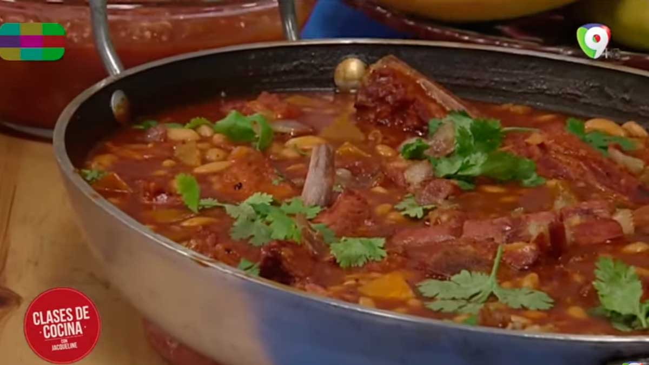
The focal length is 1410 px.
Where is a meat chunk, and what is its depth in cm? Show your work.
Pixel: (403, 97)
Edge pixels: (360, 88), (476, 113)
Size in the image = √((476 - 360)² + (113 - 88)²) = 119 px
True size ≈ 6.5 cm
Distance from the camera = focal length · true size / size in the image = 1410 · 6.5 / 119 = 77.0 cm
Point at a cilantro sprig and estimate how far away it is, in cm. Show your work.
Pixel: (479, 292)
Edge pixels: (418, 288), (552, 300)
Size in the image = √((552 - 418)² + (300 - 288)²) = 135 px
True size ≈ 5.5 cm
Distance from the camera = focal length · true size / size in the image = 1410 · 5.5 / 135 = 57.4 cm
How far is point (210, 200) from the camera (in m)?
0.665
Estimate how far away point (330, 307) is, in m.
0.501
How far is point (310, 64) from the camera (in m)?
0.837
